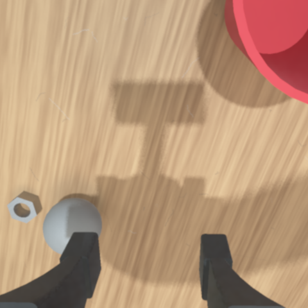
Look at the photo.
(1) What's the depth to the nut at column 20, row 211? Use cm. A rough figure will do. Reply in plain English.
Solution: The photo places the nut at column 20, row 211 at a depth of 23 centimetres.
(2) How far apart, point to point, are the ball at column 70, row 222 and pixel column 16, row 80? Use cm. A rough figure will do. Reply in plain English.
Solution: Pixel column 16, row 80 lies at a distance from the ball at column 70, row 222 of about 10 centimetres.
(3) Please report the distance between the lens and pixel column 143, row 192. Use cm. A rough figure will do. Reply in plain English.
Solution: Seen from the camera, pixel column 143, row 192 lies at a depth of 23 centimetres.
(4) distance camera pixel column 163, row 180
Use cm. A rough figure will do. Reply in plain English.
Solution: Along the camera's viewing axis, pixel column 163, row 180 is 22 centimetres out.
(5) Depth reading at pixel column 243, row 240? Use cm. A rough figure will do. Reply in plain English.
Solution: By my estimate, pixel column 243, row 240 is 23 centimetres from the camera.
